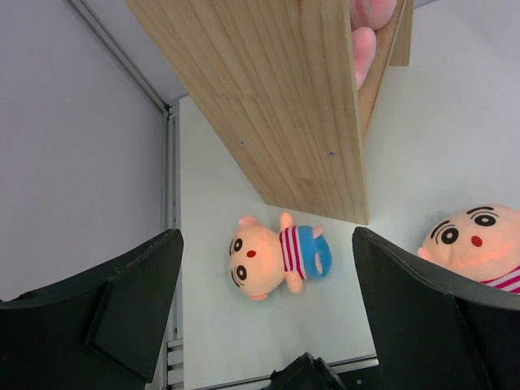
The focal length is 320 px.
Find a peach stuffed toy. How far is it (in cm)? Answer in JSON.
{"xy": [266, 257], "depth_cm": 48.4}
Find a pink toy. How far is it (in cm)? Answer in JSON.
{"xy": [370, 15], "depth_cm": 40.5}
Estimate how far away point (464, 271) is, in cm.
40.2
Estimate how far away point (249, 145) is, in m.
0.446
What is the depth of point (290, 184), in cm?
50.9
